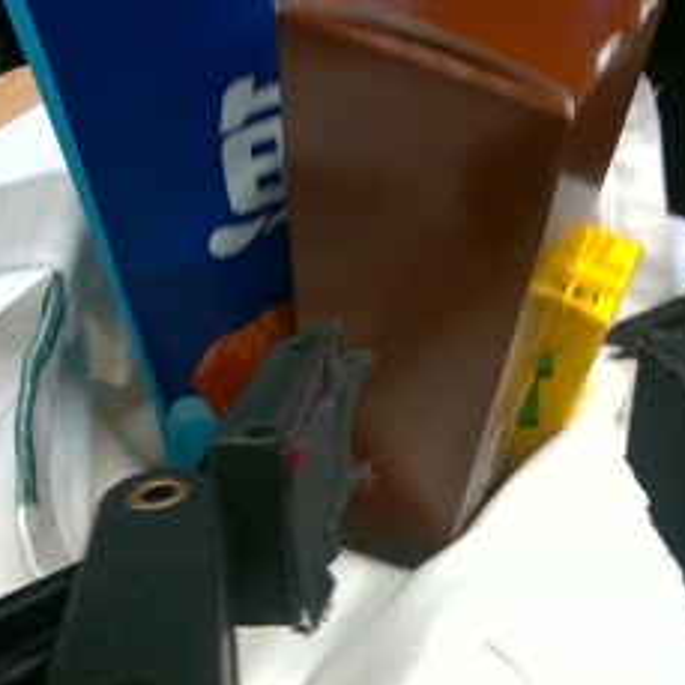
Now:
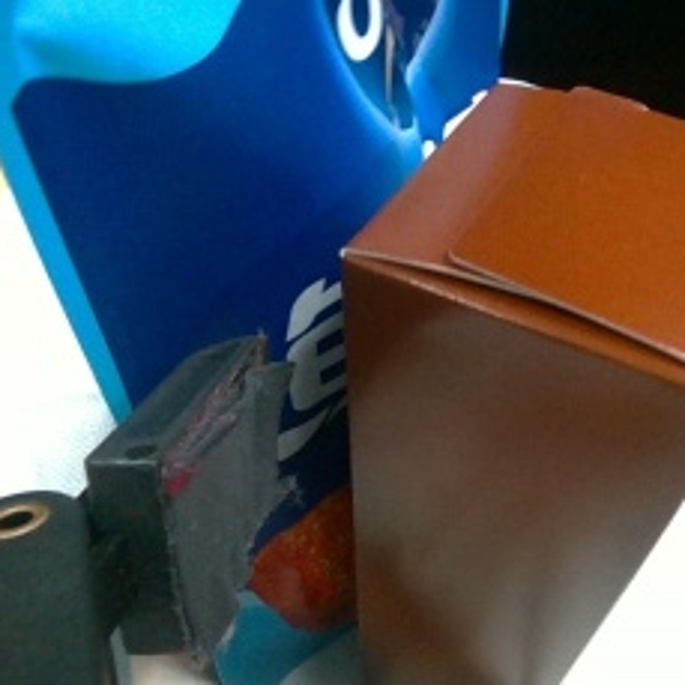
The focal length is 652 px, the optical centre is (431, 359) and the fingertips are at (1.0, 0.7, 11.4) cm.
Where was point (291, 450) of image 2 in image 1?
[229, 250]
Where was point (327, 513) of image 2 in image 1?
[270, 329]
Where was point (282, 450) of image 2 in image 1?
[221, 249]
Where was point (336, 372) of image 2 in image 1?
[272, 179]
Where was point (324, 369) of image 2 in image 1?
[260, 176]
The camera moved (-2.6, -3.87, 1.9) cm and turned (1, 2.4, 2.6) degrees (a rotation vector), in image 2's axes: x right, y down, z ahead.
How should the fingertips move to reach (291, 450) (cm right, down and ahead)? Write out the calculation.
In image 1: (229, 250)
Lens distortion: small
Without the rotation = (229, 250) rotated by (-1, -2.4, -2.6) degrees = (195, 270)
Disparity in y = 270 - 450 = -180 px
Pixels from centre = 270 - 359 = -89 px
Depth = (focal length · move down - pixels from centre · move ahead) / disparity = (652 · (-3.87) - (-89) · 1.9) / (-180) = (-2523.24 - (-169.1)) / (-180) = -2354.14 / (-180) = 13.1 cm
Right of the camera = (x - centre x) · depth / focal length = (291 - 431) · 13.1 / 652 = -2.8 cm
Down from the camera = (y - centre y) · depth / focal length = (450 - 359) · 13.1 / 652 = 1.8 cm
From the fingertips = (right, down, depth) - fingertips = (-2.8, 1.8, 13.1) - (1.0, 0.7, 11.4) = (-3.8, 1.1, 1.7) cm
Would the fingertips close on that exact spot? maybe
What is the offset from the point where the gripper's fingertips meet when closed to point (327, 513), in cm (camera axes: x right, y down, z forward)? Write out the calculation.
In image 1: (270, 329)
Lens distortion: small
Without the rotation = (270, 329) rotated by (-1, -2.4, -2.6) degrees = (240, 348)
Disparity in y = 348 - 513 = -165 px
Pixels from centre = 348 - 359 = -11 px
Depth = (focal length · move down - pixels from centre · move ahead) / disparity = (652 · (-3.87) - (-11) · 1.9) / (-165) = (-2523.24 - (-20.9)) / (-165) = -2502.34 / (-165) = 15.2 cm
Right of the camera = (x - centre x) · depth / focal length = (327 - 431) · 15.2 / 652 = -2.4 cm
Down from the camera = (y - centre y) · depth / focal length = (513 - 359) · 15.2 / 652 = 3.6 cm
From the fingertips = (right, down, depth) - fingertips = (-2.4, 3.6, 15.2) - (1.0, 0.7, 11.4) = (-3.4, 2.9, 3.8) cm
Would the fingertips close on that exact spot? no
